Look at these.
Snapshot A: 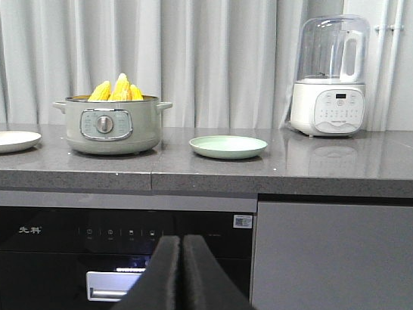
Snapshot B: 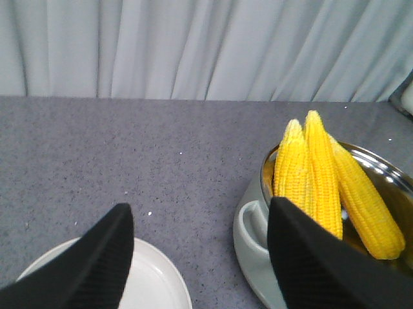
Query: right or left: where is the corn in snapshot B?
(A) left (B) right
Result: (B) right
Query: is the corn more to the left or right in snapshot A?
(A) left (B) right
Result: (A) left
